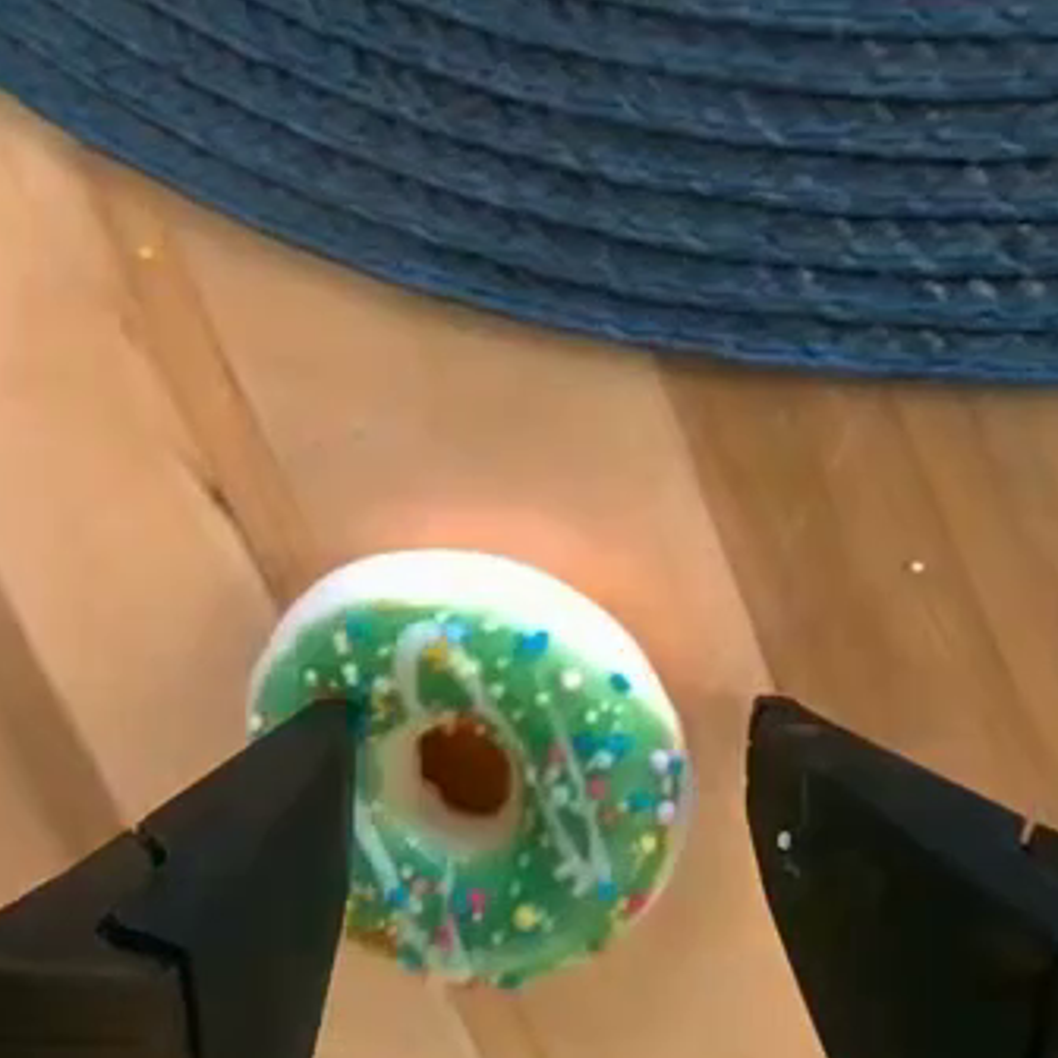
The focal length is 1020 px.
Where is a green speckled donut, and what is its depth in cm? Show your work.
Location: (477, 763)
Edges: (385, 555), (574, 957)
Apparent size = sqrt((574 - 385)^2 + (957 - 555)^2) = 444 px
Actual size: about 4.6 cm
Depth = focal length * actual size / apparent size = 1020 * 4.6 / 444 = 10.6 cm
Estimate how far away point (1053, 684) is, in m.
0.096
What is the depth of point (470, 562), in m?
0.103
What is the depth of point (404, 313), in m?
0.102
